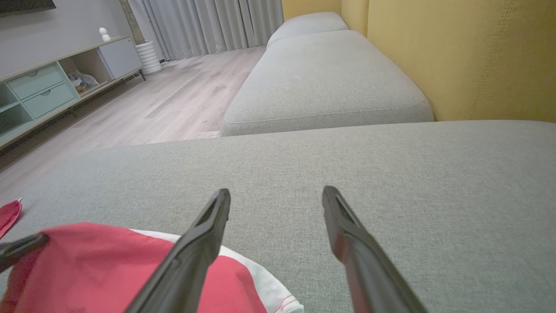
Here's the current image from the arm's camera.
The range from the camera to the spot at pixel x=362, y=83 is 25.2 inches.
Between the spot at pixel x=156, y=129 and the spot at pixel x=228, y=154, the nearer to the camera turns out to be the spot at pixel x=228, y=154.
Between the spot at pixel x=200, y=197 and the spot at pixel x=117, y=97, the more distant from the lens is the spot at pixel x=117, y=97.
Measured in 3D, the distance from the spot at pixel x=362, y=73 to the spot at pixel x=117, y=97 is 103.4 inches.
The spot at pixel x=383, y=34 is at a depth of 41.5 inches.
